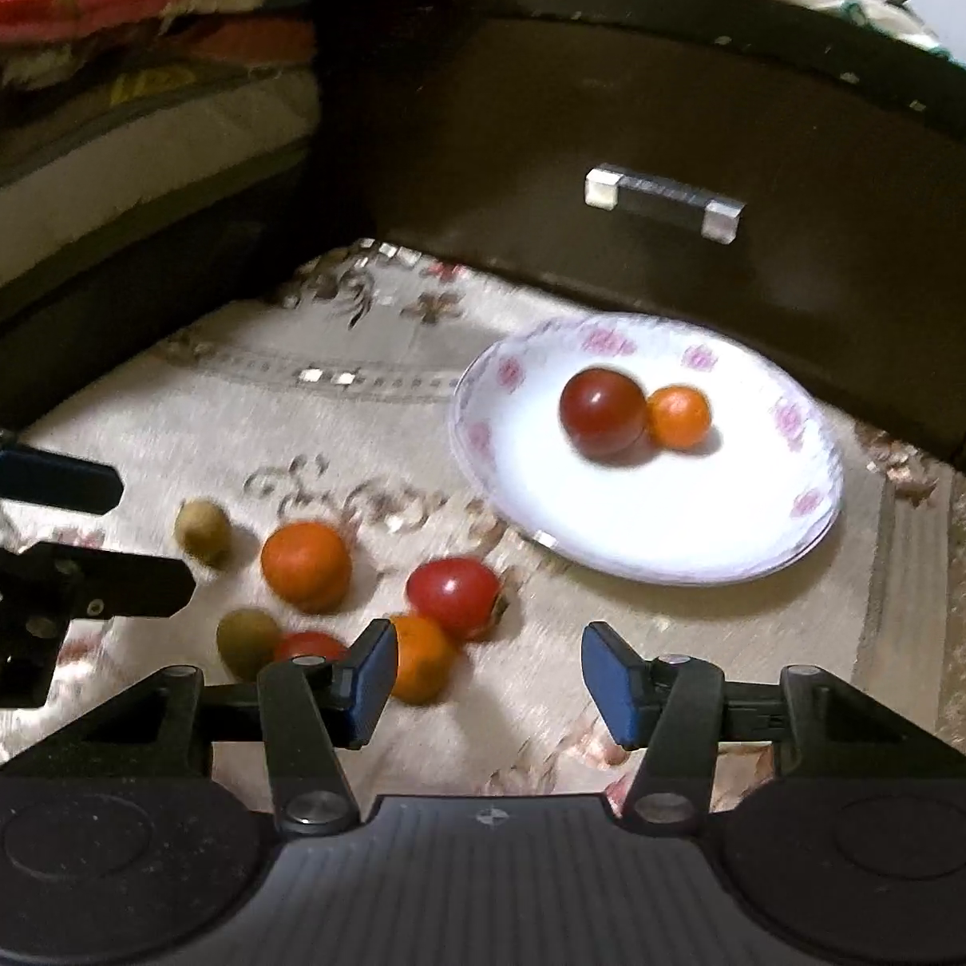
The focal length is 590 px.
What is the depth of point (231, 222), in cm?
36.7
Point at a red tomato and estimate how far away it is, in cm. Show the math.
Location: (458, 592)
Endpoints: (420, 566), (496, 621)
Size in pixels = √((496 − 420)² + (621 − 566)²) = 94 px
Physical size ≈ 3.3 cm
Depth = focal length × physical size / size in pixels = 590 × 3.3 / 94 = 20.7 cm
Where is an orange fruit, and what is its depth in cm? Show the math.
Location: (302, 556)
Endpoints: (306, 521), (306, 612)
Size in pixels = 612 − 521 = 91 px
Physical size ≈ 3.4 cm
Depth = focal length × physical size / size in pixels = 590 × 3.4 / 91 = 22.0 cm
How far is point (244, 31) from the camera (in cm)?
28.6
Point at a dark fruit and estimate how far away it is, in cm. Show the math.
Location: (600, 405)
Endpoints: (583, 370), (623, 450)
Size in pixels = √((623 − 583)² + (450 − 370)²) = 89 px
Physical size ≈ 3.9 cm
Depth = focal length × physical size / size in pixels = 590 × 3.9 / 89 = 25.9 cm
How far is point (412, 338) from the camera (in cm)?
35.0
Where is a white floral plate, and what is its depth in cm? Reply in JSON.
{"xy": [742, 506], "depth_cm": 25.1}
